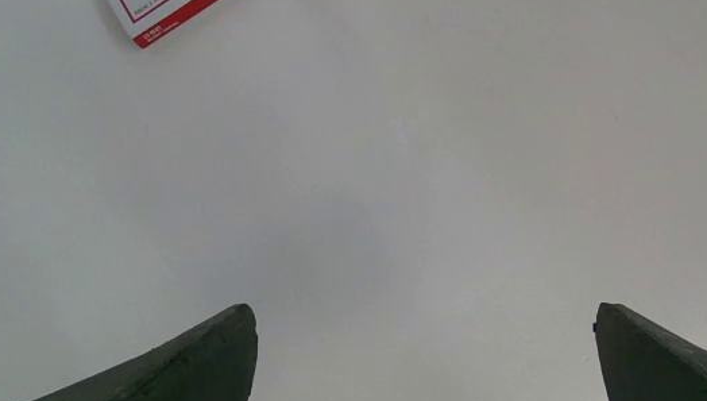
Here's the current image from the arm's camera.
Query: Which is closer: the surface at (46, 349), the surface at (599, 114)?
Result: Closer: the surface at (599, 114)
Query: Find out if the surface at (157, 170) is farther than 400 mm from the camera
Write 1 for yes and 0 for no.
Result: 0
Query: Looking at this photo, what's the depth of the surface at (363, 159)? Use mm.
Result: Approximately 307 mm.
